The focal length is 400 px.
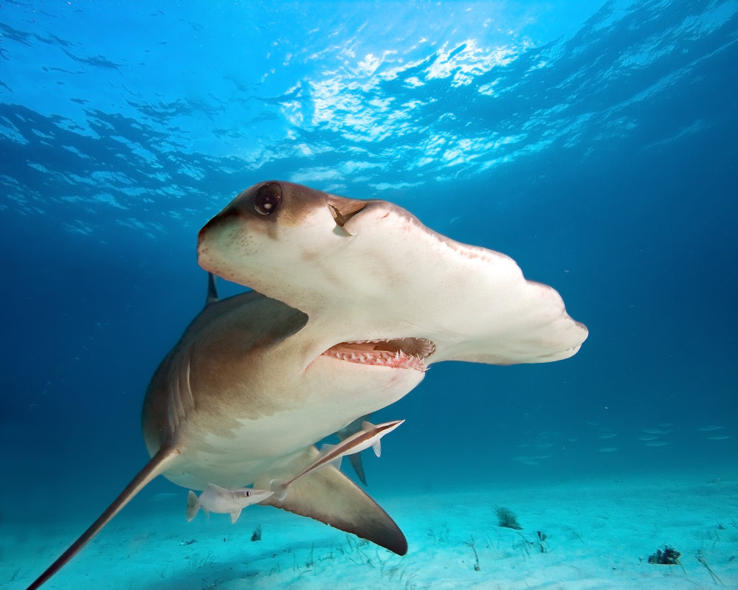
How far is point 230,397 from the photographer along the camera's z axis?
2455 millimetres

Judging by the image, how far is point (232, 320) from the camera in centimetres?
253

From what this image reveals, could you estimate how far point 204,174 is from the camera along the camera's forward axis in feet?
73.2

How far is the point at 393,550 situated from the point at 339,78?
1854 centimetres

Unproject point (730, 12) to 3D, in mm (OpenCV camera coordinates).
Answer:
(15183, -11864, 16703)

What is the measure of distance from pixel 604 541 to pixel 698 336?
4938 centimetres

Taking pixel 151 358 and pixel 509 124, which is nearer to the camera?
pixel 509 124

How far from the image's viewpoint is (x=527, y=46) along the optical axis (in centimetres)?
1728

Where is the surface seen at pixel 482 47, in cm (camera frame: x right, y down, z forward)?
(486, -1063, 1706)

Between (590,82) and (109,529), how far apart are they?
31.2 metres

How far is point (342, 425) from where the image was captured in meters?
2.98

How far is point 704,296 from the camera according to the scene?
40344 millimetres

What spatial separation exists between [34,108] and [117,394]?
2983 inches

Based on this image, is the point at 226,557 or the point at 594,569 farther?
the point at 226,557

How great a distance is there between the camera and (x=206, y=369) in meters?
2.55

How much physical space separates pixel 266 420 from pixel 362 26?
58.0 feet

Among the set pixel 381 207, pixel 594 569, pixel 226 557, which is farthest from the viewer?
pixel 226 557

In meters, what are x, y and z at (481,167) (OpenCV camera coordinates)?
(6.84, -7.73, 24.14)

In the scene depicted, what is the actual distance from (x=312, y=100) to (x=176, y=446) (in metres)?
18.7

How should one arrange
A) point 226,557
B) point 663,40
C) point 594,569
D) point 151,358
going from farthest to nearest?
point 151,358 → point 663,40 → point 226,557 → point 594,569

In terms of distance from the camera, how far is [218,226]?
1319 mm

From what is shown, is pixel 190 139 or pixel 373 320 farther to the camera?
pixel 190 139

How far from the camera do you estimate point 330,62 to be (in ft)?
55.7
